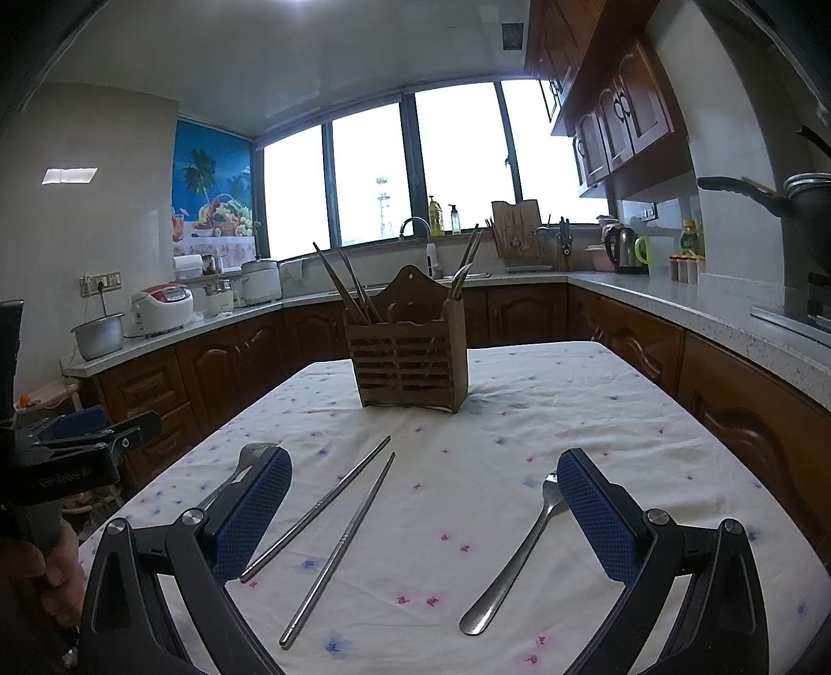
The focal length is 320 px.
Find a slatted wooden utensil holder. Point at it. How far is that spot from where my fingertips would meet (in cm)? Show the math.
Where the fingertips would meet: pixel (424, 444), depth ≈ 12.9 cm
Slatted wooden utensil holder: pixel (411, 359), depth ≈ 39.9 cm
Forward = object depth − fingertip depth = 39.9 − 12.9 = 27.0 cm
Right of the fingertips ≈ -1.4 cm
Down from the fingertips ≈ -3.2 cm
Straight-line distance = √(forward² + right² + down²) = √(27.0² + (-1.4)² + (-3.2)²) = 27.2 cm
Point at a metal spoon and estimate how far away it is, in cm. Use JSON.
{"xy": [477, 617], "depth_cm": 13.3}
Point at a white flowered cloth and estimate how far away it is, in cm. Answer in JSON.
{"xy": [457, 502], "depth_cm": 23.6}
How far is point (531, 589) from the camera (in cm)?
14.5
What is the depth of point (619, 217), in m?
1.67
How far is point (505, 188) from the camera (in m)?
1.85
